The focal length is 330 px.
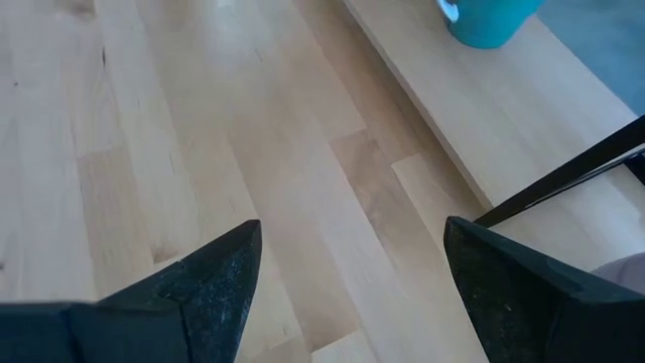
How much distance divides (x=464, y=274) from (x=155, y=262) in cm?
25.4

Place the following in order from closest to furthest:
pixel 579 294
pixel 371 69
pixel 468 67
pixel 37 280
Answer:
pixel 579 294 → pixel 37 280 → pixel 468 67 → pixel 371 69

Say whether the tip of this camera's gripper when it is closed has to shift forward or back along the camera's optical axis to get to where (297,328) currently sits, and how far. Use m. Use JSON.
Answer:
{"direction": "forward", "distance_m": 0.147}

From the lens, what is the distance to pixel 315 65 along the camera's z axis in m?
0.386

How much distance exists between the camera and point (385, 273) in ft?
0.917

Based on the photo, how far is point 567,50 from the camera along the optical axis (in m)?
0.355

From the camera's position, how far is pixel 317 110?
1.163 ft

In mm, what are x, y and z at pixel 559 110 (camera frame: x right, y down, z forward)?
(230, -70, 315)

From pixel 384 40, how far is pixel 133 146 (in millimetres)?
279

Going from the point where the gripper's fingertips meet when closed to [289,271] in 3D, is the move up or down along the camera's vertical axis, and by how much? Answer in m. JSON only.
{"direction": "down", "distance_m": 0.056}

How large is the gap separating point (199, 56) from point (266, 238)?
0.236m

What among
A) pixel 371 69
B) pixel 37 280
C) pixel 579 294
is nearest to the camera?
pixel 579 294

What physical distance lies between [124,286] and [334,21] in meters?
0.376

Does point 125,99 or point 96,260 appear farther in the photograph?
point 125,99

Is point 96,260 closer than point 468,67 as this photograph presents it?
Yes

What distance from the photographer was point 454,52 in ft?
1.146

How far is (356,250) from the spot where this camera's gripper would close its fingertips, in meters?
0.183

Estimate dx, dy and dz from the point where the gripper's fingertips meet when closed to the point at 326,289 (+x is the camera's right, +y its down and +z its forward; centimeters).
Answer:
(-0.8, 7.0, 16.1)

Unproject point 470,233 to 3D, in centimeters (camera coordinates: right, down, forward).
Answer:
(4.2, 1.4, 9.3)

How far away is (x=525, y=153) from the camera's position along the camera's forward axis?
0.291m

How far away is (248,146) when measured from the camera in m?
0.328

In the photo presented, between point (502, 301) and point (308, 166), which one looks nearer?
point (502, 301)

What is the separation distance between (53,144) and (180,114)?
11.9 cm

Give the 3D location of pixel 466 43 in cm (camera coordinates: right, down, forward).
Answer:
(15.6, -15.0, 35.4)

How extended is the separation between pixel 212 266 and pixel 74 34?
0.455 metres

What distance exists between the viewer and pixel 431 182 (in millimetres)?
323

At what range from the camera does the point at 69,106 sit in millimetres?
333
